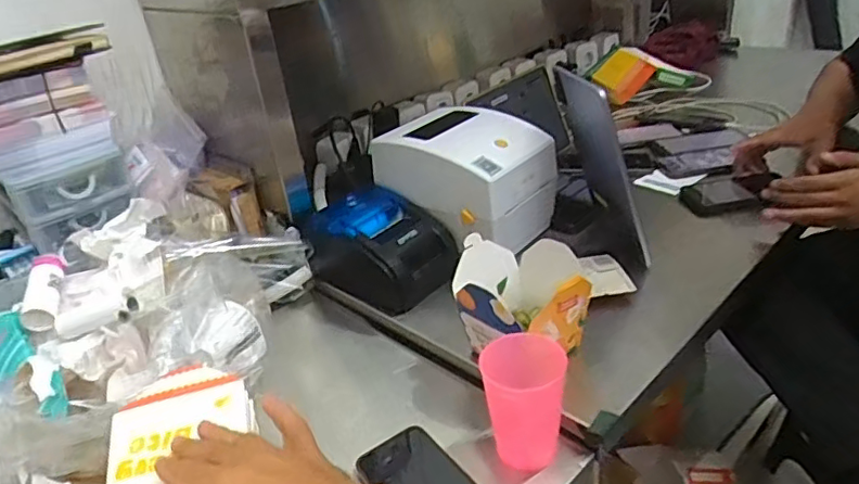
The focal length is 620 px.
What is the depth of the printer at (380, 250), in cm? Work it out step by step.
Endpoints: (313, 213), (448, 281)
Physical size ≈ 20.6 cm
Size in pixels = sqrt((448 - 313)^2 + (281 - 213)^2) = 151 px
Distance = focal length * physical size / size in pixels = 620 * 20.6 / 151 = 84.6 cm
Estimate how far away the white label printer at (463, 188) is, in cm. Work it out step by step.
Endpoints: (373, 176), (559, 176)
Physical size ≈ 27.3 cm
Size in pixels = 559 - 373 = 186 px
Distance = focal length * physical size / size in pixels = 620 * 27.3 / 186 = 91.0 cm
